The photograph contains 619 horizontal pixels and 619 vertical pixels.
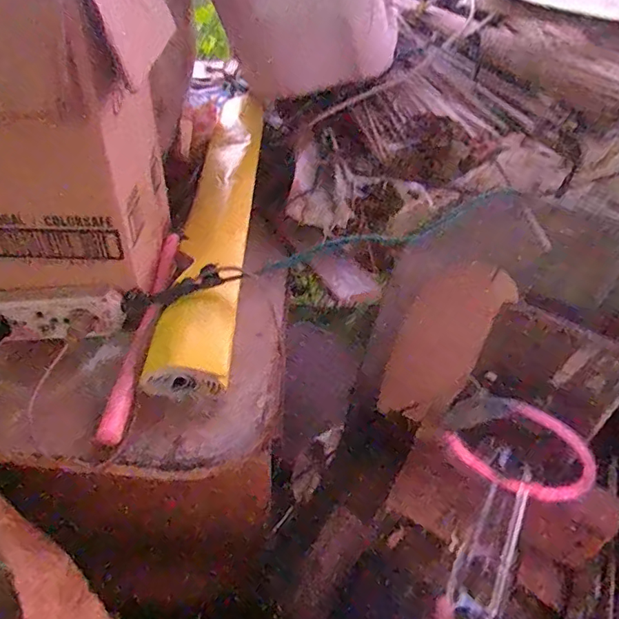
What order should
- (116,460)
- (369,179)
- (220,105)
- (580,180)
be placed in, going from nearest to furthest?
(116,460), (369,179), (580,180), (220,105)

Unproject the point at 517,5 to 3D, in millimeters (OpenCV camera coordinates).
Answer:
(299, -444, 739)

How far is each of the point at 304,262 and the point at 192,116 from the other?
344mm

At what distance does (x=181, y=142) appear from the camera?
721 millimetres

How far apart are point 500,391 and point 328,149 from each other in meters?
0.373

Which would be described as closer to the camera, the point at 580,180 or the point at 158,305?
the point at 158,305

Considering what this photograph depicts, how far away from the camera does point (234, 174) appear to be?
0.664 metres

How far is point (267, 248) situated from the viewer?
1.909 feet

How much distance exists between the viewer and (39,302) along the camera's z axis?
44.4cm

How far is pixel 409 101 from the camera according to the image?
65.2 centimetres

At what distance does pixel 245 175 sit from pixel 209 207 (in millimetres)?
91

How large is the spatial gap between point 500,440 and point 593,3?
2.089ft

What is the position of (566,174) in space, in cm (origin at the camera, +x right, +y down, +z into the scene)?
(34.0, -18.2, 69.6)

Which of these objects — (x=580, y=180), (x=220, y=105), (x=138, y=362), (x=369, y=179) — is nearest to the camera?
(x=138, y=362)

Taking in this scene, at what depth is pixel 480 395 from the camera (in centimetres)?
63.6

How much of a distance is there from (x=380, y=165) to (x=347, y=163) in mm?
47

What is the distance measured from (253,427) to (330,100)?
1.726 feet

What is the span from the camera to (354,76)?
0.715 meters

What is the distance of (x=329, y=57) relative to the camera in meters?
0.703

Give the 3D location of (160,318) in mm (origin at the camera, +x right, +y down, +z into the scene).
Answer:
(-142, 9, 456)

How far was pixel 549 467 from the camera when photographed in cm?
59.4

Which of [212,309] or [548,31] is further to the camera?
[548,31]
